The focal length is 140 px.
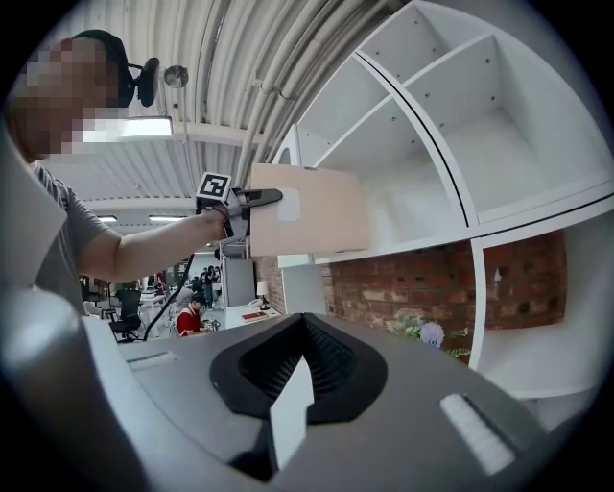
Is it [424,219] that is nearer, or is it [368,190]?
[424,219]

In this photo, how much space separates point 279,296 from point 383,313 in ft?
4.29

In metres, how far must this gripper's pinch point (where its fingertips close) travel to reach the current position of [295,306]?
0.67

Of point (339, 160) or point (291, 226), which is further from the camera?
point (339, 160)

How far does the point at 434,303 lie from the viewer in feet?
1.28

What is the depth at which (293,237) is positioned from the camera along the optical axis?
338 mm

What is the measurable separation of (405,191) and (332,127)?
0.48m

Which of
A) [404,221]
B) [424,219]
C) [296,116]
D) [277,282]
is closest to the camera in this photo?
[424,219]

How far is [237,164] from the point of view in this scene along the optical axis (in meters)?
2.05

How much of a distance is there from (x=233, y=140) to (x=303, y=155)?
1409mm

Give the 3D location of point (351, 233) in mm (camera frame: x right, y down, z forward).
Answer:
(124, -27, 383)

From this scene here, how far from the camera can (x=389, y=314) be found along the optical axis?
541mm

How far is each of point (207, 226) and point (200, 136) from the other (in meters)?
1.75

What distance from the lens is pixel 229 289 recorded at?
2356mm

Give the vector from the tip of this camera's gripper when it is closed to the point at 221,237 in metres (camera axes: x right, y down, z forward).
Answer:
(-0.177, -0.066, 0.183)

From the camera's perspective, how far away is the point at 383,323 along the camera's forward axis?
0.56m

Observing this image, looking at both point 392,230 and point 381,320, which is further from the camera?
point 381,320

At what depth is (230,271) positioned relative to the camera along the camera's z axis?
2432 mm

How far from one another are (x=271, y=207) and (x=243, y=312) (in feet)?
6.08

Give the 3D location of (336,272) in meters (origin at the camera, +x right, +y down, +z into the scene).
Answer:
(0.179, 0.167, 0.833)

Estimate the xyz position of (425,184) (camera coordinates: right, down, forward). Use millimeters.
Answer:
(376, -188, 361)

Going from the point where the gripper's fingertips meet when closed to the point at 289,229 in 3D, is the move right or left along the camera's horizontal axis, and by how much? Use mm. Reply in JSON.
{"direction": "left", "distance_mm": 32}

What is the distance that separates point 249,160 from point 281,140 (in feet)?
3.15

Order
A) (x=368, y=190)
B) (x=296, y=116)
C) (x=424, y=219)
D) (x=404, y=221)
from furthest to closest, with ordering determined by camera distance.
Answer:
(x=296, y=116) > (x=368, y=190) > (x=404, y=221) > (x=424, y=219)

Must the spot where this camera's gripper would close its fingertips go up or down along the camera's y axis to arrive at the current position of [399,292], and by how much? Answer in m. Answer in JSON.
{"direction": "down", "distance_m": 0.142}

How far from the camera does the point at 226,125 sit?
4.391 ft

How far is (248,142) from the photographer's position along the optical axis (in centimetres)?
125.4
